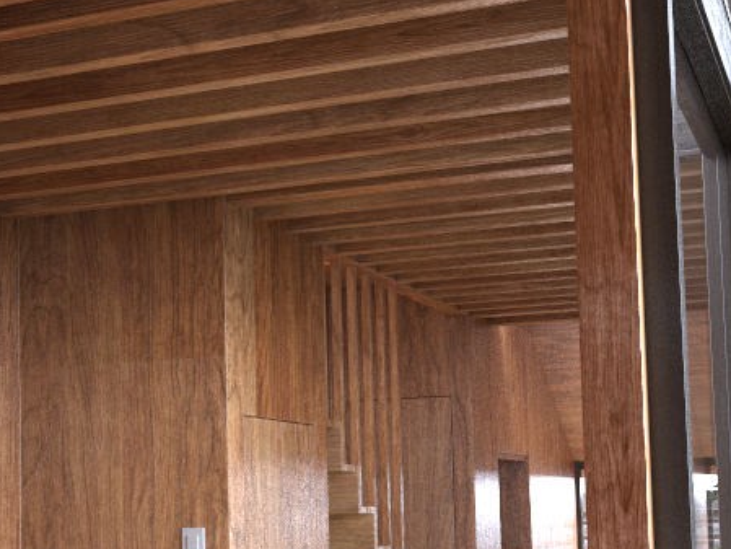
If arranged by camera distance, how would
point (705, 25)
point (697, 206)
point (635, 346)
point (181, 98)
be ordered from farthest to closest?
1. point (181, 98)
2. point (697, 206)
3. point (705, 25)
4. point (635, 346)

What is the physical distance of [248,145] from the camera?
452 cm

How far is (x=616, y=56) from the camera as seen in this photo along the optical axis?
2508 millimetres

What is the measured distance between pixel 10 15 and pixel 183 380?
2.01 metres

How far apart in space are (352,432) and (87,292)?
1621 mm

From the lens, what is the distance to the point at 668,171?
98.7 inches

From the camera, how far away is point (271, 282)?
5.37 m

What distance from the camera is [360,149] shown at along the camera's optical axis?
14.4 ft

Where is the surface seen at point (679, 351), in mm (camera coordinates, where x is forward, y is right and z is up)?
(2457, 519, -130)

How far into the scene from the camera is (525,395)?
937 centimetres

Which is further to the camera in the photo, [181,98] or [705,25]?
[181,98]

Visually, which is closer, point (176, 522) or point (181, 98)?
point (181, 98)

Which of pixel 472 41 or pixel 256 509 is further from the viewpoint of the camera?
pixel 256 509

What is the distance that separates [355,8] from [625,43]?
0.88m

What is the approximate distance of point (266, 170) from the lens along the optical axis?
189 inches

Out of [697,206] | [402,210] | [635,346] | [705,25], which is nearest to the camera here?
[635,346]

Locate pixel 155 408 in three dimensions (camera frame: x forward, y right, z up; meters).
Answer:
(4.98, -0.73, -0.46)

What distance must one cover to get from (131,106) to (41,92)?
11.9 inches

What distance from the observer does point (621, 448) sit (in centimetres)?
241

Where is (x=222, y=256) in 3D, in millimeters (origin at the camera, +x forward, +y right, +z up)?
(4983, -495, 62)

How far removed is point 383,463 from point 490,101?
2.98 meters

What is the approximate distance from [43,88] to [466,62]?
1.10 m

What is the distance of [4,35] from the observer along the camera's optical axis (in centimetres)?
322
